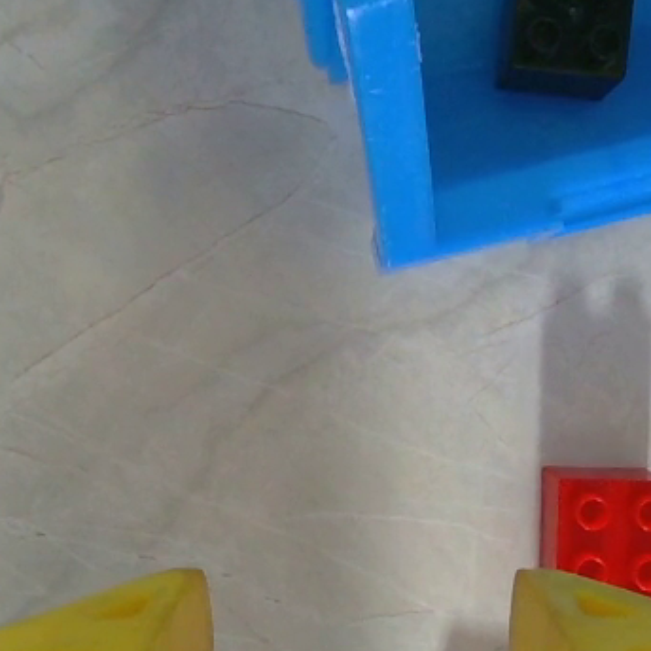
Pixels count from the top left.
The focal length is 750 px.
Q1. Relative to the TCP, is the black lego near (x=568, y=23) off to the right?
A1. yes

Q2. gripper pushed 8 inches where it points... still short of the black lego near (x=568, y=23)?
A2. no

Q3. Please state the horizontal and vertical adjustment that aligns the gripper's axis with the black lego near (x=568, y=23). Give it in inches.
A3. The sideways and vertical offset from the gripper's axis to the black lego near (x=568, y=23) is 2.3 inches to the right and 2.3 inches up.

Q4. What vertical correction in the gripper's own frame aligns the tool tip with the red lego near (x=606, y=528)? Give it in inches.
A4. For the arm to point straight at the red lego near (x=606, y=528), its up/down shift in the gripper's frame is 2.5 inches down.

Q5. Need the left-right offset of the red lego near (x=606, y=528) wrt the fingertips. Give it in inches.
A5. The sideways correction needed to align the end effector with the red lego near (x=606, y=528) is 2.6 inches to the right.

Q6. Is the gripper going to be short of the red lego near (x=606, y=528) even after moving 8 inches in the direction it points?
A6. no

